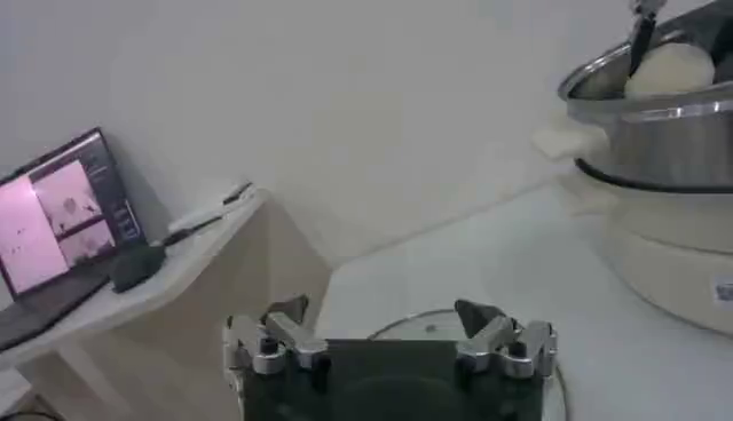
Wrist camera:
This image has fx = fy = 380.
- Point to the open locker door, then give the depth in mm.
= Not in view.
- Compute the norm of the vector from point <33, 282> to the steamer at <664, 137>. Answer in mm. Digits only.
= 1091
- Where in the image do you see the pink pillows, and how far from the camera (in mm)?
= No pink pillows visible.
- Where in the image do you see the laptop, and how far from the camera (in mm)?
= <68, 211>, 770 millimetres
